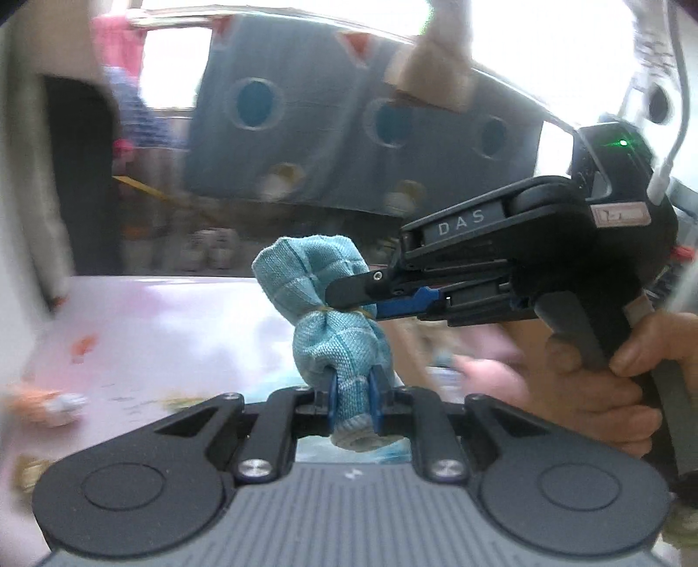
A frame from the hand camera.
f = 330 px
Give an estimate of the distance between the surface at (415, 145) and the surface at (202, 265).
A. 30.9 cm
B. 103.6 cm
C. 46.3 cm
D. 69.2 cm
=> B
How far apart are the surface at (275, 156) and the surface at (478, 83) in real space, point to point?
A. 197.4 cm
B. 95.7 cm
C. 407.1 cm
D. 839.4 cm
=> B
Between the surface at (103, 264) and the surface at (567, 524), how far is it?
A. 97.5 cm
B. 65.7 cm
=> A
